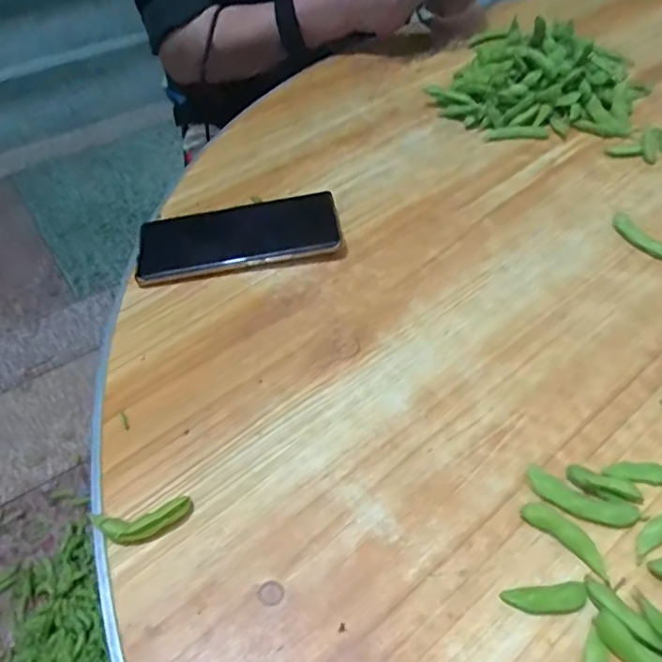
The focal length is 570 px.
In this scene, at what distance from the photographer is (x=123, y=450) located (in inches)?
13.82

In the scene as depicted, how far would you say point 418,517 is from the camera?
1.017ft

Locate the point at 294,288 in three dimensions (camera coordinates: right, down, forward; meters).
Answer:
(-0.028, -0.033, 0.434)

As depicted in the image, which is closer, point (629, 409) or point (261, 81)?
point (629, 409)

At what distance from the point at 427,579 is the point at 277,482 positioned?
0.323 ft

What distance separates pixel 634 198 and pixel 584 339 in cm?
17.6

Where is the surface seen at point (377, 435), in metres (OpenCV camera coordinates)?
(0.028, 0.064, 0.346)

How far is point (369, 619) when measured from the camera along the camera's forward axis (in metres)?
0.278

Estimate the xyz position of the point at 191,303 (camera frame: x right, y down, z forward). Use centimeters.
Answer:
(-10.6, -2.1, 43.2)

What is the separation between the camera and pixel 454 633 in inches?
10.71

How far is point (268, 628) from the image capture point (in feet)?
0.913

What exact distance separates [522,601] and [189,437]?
0.680 feet

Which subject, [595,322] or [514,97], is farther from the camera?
[514,97]

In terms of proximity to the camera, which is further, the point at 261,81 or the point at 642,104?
the point at 261,81

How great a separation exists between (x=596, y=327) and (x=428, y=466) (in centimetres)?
15.9

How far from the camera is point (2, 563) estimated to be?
1023 millimetres

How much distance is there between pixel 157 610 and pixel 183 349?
17.5 centimetres

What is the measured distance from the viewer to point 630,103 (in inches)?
22.34

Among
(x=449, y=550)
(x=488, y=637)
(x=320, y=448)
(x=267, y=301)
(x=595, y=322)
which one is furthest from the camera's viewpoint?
(x=267, y=301)

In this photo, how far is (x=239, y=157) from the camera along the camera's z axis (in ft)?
1.833

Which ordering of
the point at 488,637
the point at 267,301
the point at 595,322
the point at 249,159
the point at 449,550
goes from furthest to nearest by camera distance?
the point at 249,159, the point at 267,301, the point at 595,322, the point at 449,550, the point at 488,637

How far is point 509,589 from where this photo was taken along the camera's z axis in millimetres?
281

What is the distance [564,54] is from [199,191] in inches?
14.73
